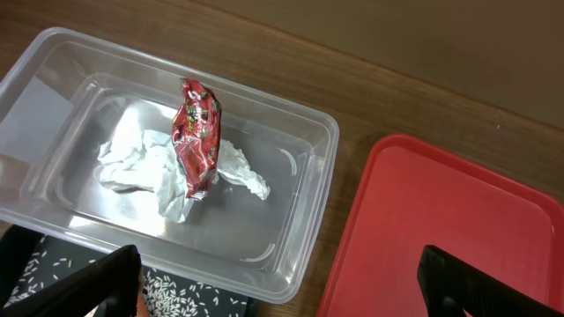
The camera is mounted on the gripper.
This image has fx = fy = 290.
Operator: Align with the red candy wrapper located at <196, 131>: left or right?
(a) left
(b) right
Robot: a
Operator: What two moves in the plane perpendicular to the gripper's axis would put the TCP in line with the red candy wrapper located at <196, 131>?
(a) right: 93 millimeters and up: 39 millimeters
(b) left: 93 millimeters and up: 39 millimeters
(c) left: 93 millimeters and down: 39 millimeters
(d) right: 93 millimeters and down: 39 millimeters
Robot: c
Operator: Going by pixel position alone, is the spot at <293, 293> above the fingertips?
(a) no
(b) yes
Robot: a
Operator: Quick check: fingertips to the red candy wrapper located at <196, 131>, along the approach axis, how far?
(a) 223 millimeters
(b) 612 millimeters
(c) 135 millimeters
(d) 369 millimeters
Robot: a
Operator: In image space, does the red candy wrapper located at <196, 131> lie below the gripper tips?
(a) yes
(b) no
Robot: b
